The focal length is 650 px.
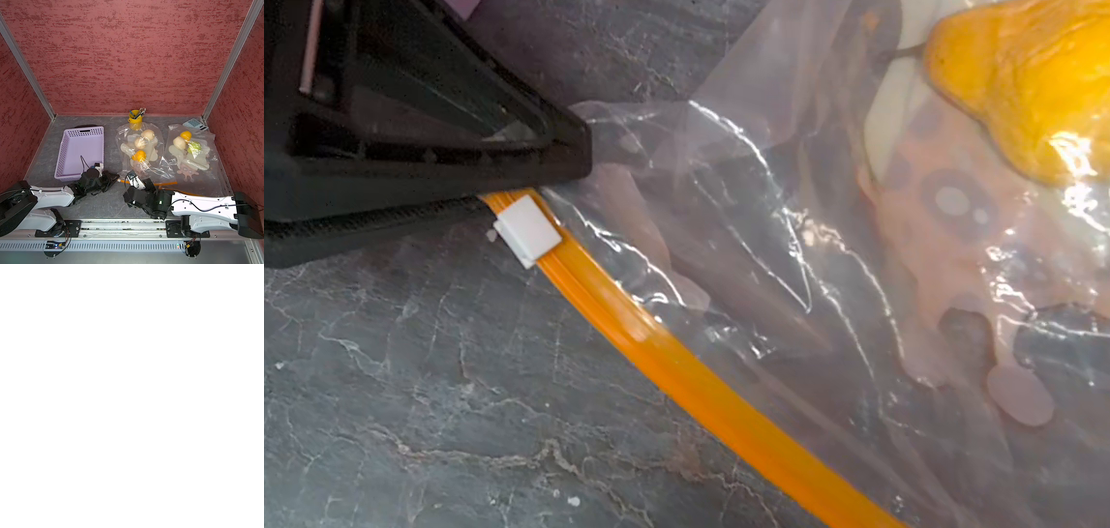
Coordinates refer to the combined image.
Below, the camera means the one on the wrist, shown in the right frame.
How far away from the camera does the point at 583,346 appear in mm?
230

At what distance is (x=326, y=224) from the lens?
0.151 meters

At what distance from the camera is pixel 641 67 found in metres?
0.273

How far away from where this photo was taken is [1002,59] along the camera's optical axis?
0.226 metres

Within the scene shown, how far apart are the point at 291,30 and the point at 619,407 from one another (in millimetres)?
139

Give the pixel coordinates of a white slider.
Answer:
(528,229)

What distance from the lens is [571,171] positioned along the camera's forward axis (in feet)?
0.589

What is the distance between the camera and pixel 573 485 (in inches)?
8.36

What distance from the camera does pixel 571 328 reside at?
0.232 metres

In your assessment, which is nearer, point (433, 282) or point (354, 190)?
point (354, 190)

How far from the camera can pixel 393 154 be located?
0.463 ft

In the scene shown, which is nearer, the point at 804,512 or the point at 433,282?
the point at 804,512

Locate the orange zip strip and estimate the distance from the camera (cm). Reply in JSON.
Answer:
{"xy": [779, 466], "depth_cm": 21.7}

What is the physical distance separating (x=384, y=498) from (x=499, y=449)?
0.125ft

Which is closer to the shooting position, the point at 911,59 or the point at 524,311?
the point at 524,311

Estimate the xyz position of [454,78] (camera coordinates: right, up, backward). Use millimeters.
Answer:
(-61, 45, -176)

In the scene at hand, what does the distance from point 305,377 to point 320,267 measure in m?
0.037

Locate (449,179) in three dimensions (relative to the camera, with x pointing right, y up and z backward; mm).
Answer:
(-53, 17, -149)

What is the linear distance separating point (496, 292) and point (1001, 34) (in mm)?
197
